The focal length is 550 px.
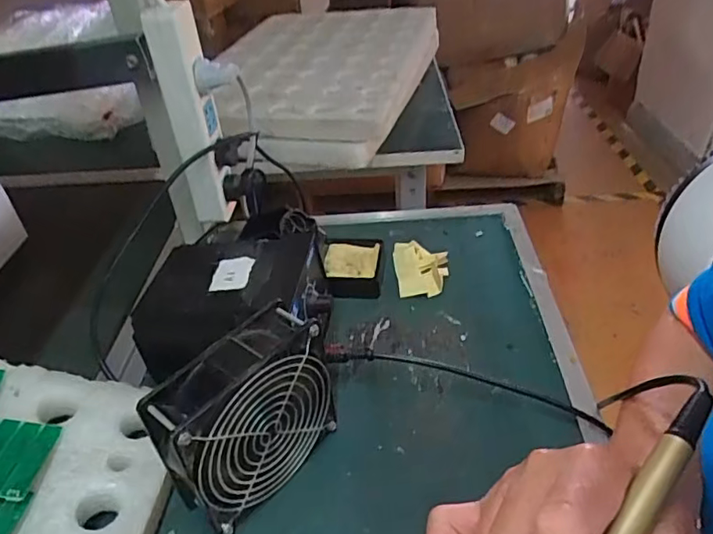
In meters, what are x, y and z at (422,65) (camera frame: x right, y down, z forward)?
(0.125, -0.383, 1.042)

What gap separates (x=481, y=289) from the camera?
56.0cm

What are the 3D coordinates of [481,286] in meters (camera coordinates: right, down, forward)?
(0.128, 0.020, 0.562)

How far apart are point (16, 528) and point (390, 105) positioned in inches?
26.23

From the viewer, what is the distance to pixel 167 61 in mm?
510

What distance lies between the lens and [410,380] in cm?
47.0

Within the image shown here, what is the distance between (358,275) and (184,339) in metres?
0.190

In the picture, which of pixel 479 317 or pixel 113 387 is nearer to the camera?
pixel 113 387

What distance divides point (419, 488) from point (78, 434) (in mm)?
250

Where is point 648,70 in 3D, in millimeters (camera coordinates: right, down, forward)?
(1316, -886, 2474)

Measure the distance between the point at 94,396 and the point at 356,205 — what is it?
69.8 centimetres

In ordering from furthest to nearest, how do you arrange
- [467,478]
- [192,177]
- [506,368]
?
[192,177]
[506,368]
[467,478]

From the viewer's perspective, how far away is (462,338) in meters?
0.505

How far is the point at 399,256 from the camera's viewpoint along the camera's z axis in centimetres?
58.6

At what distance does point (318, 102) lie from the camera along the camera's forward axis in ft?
2.604

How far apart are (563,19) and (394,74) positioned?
186.9 cm

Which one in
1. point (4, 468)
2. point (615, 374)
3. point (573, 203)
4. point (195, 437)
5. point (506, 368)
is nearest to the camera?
point (195, 437)

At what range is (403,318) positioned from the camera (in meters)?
0.536

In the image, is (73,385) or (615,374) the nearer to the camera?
(73,385)

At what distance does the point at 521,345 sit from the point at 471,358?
0.048 metres

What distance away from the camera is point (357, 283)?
0.550 m

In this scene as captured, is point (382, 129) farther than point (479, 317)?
Yes

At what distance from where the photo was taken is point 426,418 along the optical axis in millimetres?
445
